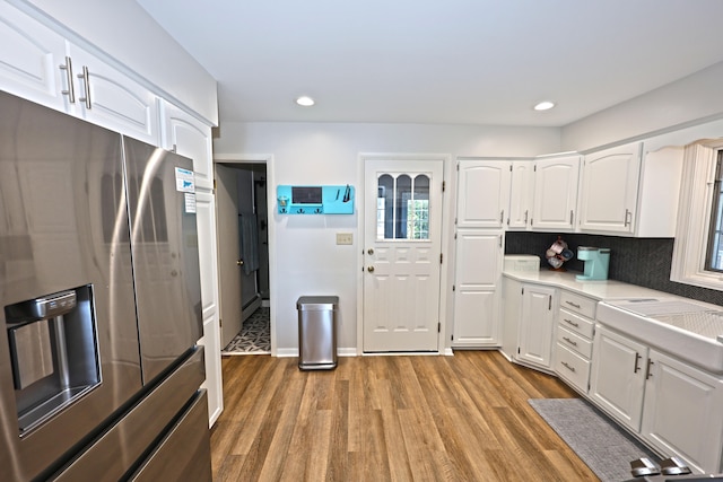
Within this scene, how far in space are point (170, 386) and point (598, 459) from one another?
2445 mm

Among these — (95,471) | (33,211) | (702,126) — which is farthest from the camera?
(702,126)

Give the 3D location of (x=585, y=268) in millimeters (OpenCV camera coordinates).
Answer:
(2139, 259, 2838)

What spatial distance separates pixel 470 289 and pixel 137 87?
10.2 ft

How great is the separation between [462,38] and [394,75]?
20.3 inches

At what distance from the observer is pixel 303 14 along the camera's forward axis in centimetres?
139

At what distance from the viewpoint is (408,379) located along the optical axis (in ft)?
9.04

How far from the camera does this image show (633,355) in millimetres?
1942

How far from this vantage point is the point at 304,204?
298 cm

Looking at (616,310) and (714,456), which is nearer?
(714,456)

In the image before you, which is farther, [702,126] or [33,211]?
[702,126]

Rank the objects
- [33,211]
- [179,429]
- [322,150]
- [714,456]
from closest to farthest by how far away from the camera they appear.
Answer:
[33,211] → [179,429] → [714,456] → [322,150]

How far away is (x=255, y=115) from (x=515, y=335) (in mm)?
3325

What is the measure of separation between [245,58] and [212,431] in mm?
2480

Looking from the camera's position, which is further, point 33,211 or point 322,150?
point 322,150

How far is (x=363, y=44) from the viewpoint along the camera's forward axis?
1630mm

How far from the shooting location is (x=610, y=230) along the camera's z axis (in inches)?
97.0

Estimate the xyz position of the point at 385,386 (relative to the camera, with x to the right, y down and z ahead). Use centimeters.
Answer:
(22, 129, 264)

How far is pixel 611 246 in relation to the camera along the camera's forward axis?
288cm

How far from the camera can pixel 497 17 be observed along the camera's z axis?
1.40 meters

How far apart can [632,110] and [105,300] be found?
3482 mm

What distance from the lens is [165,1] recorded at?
1.30m

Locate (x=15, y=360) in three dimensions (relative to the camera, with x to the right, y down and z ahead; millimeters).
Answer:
(-726, 251, 624)
